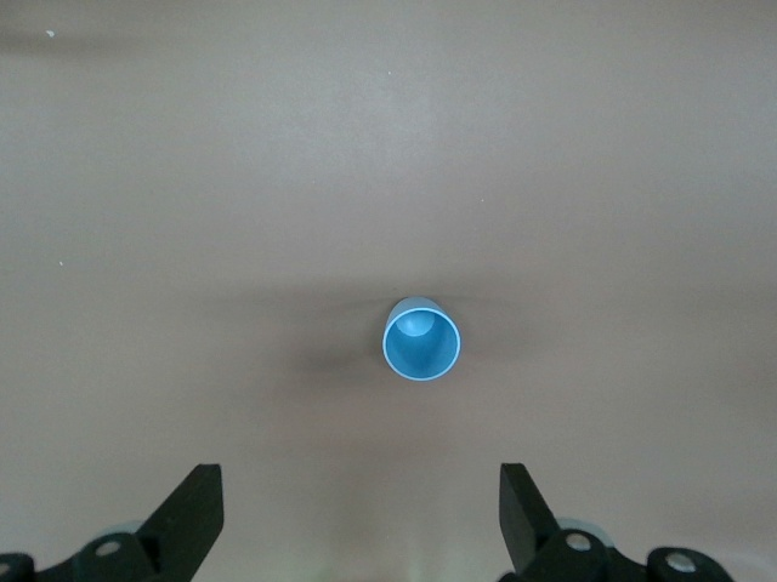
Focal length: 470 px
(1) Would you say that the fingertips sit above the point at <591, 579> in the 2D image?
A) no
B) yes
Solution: B) yes
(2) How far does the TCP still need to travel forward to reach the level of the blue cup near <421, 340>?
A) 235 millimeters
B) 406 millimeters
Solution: B) 406 millimeters
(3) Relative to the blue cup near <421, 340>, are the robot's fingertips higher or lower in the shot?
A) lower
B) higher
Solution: A) lower
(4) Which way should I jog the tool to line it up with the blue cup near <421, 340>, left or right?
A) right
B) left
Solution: A) right
